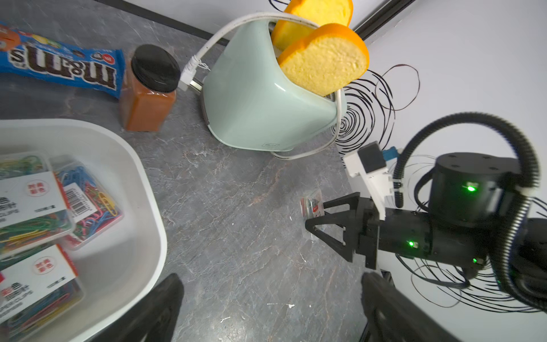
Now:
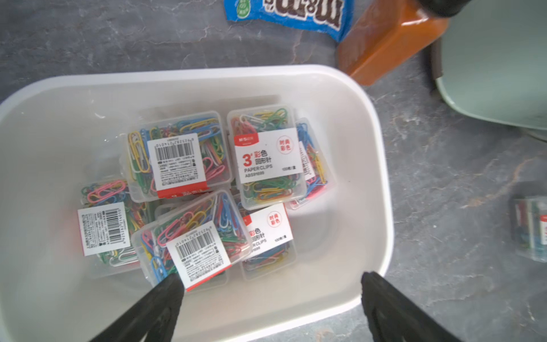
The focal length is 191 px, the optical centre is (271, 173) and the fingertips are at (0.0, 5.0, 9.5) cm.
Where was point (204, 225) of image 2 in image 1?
out of view
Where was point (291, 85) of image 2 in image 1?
[37, 135]
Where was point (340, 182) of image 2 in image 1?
[134, 210]
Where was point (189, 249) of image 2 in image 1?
out of view
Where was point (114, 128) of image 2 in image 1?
out of view
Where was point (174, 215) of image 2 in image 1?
out of view
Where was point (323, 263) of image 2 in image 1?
[122, 287]
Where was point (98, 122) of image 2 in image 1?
out of view
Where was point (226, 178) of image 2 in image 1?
out of view
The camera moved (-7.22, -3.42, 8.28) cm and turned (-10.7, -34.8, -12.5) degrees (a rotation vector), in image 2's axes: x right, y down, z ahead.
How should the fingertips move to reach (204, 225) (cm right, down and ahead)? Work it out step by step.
Same point in image 1: out of view, so can't triangulate
Estimated depth: about 13.1 cm
Right of the camera: about -4.6 cm
Down from the camera: about 3.3 cm
From the fingertips = (right, down, depth) - fingertips = (-4.6, 3.3, 13.1) - (0.0, 5.0, 9.5) = (-4.6, -1.7, 3.6) cm
Is that point where the fingertips would close? no
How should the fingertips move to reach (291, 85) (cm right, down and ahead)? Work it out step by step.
Same point in image 1: (37, 135)
Lens distortion: small
Without the rotation = (37, 135) rotated by (10.7, 34.8, 12.5) degrees = (222, 91)
Shift in x = 222 - 291 = -69 px
Pixels from centre = 222 - 271 = -49 px
Depth = (focal length * move right - pixels from centre * move ahead) / shift = (191 * (-7.22) - (-49) * 8.28) / (-69) = (-1379.02 - (-405.72)) / (-69) = -973.3 / (-69) = 14.1 cm
Right of the camera: about 1.5 cm
Down from the camera: about -6.1 cm
From the fingertips = (right, down, depth) - fingertips = (1.5, -6.1, 14.1) - (0.0, 5.0, 9.5) = (1.5, -11.1, 4.6) cm
Is that point where the fingertips would close? no
